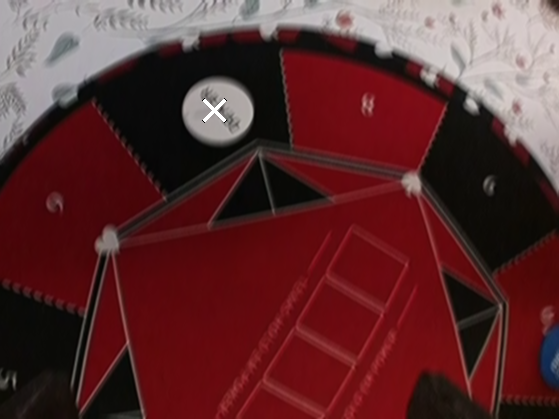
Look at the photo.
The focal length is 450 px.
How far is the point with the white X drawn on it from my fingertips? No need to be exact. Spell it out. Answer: Twenty-three centimetres
